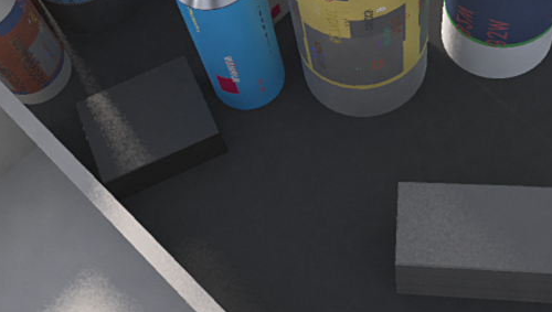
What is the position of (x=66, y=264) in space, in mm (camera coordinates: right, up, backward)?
(-144, -74, -552)

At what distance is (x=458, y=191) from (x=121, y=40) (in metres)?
0.296

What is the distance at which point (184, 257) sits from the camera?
21.47 inches

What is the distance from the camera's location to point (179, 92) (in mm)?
561

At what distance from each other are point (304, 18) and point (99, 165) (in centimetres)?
17.4

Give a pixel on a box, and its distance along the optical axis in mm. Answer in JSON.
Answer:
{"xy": [150, 128], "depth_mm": 553}

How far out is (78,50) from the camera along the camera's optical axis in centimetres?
63.0

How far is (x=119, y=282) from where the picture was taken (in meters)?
0.541

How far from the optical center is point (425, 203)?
471mm

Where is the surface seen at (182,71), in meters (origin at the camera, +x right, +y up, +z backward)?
(-0.066, 0.060, -0.568)

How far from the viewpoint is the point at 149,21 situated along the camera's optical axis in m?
0.632

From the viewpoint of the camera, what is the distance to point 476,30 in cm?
52.4

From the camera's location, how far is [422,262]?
0.457 m

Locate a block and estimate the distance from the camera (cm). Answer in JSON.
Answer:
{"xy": [496, 241], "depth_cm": 45.6}
